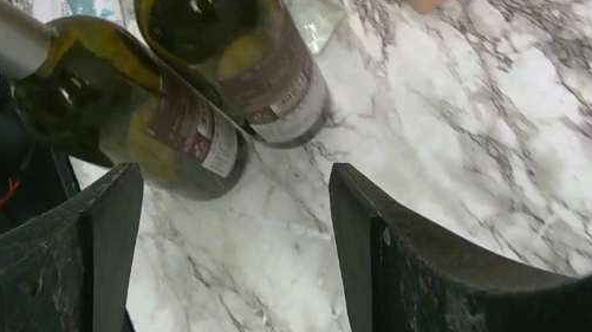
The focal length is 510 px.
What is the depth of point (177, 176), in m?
0.33
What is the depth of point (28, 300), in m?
0.07
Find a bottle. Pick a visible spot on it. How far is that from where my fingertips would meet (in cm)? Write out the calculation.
Where the fingertips would meet: pixel (237, 173), depth: about 14.9 cm
Bottle: pixel (108, 108), depth: about 24.9 cm
Forward = object depth - fingertip depth = 24.9 - 14.9 = 10.0 cm
Right of the fingertips: about -6.6 cm
Down from the fingertips: about -1.9 cm
Distance = sqrt(forward^2 + right^2 + down^2) = sqrt(10.0^2 + (-6.6)^2 + (-1.9)^2) = 12.1 cm
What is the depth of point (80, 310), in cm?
9.6
